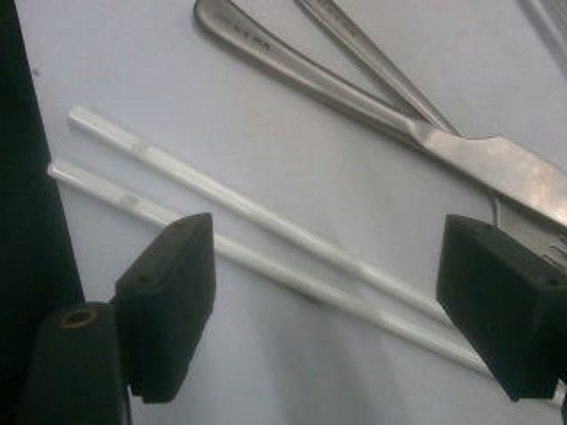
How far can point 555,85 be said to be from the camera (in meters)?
0.177

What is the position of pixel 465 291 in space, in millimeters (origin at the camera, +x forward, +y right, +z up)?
(87, 42, -18)

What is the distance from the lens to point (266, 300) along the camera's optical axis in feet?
0.463

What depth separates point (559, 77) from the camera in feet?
0.587

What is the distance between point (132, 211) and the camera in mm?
146

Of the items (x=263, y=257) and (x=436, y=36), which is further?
(x=436, y=36)

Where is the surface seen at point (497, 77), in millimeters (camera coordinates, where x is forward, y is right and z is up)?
(176, 99, 63)

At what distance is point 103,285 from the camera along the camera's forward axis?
0.139m

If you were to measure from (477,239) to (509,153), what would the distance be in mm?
89

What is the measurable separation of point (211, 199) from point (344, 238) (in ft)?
0.177

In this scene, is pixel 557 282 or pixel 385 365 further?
pixel 385 365

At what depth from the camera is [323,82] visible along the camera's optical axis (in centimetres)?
16.4

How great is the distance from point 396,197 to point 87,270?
121 mm

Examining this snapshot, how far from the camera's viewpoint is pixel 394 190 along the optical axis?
15.7cm

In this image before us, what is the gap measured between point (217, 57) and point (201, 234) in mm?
108

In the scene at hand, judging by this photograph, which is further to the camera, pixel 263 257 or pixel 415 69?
pixel 415 69

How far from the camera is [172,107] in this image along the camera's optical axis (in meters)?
0.160
